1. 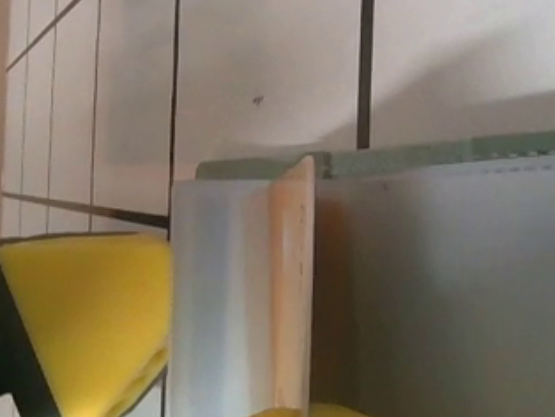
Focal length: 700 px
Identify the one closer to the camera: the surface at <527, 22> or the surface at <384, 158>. The surface at <527, 22>.
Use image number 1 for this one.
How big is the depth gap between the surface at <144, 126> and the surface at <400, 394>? Around 14.0 cm.
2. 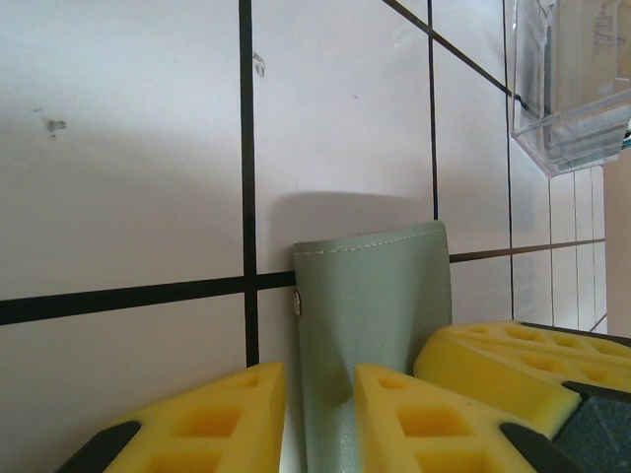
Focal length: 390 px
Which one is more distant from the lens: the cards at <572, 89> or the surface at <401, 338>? The cards at <572, 89>.
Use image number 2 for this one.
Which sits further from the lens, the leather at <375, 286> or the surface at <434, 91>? The surface at <434, 91>.
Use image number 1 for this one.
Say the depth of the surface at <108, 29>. Around 28.2 cm.
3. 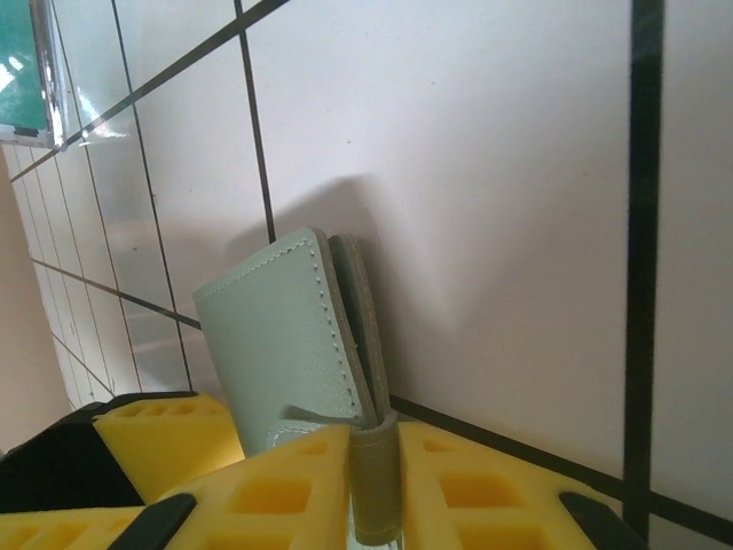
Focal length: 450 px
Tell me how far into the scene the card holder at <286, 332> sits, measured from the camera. Around 11.0 cm.
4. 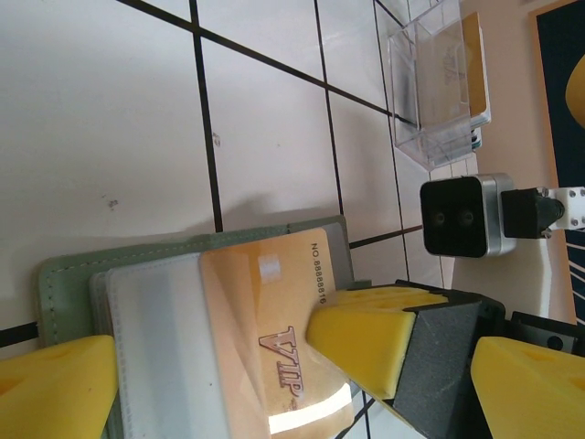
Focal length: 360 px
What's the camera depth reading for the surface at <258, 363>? Around 13.5 cm.
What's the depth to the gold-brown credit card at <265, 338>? Around 13.7 cm.
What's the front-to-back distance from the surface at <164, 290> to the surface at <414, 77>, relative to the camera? Around 21.4 cm.
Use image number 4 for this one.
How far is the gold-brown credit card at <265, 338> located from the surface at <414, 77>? Around 28.7 cm.
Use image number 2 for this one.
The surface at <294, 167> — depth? Around 10.9 cm.
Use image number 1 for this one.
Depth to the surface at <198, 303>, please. Around 15.5 cm.
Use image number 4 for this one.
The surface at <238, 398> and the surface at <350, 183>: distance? Around 15.1 cm.
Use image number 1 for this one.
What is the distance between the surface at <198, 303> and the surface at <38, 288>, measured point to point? Around 5.2 cm.
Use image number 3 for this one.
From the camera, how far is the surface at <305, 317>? Around 10.3 cm.
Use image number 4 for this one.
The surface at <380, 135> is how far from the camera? Around 28.4 cm.
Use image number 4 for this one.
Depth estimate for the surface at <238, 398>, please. Around 12.8 cm.
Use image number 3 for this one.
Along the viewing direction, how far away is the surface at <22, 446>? Around 16.5 cm.
